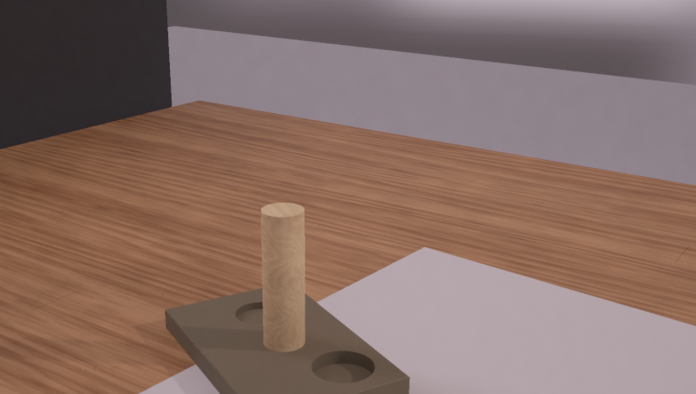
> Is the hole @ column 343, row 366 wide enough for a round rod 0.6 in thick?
Yes.
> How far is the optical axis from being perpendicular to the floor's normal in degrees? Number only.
19
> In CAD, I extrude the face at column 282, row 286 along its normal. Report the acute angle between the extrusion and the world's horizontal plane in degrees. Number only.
0
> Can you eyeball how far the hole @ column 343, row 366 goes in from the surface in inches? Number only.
0.3
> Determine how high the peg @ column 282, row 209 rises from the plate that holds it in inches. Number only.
2.7
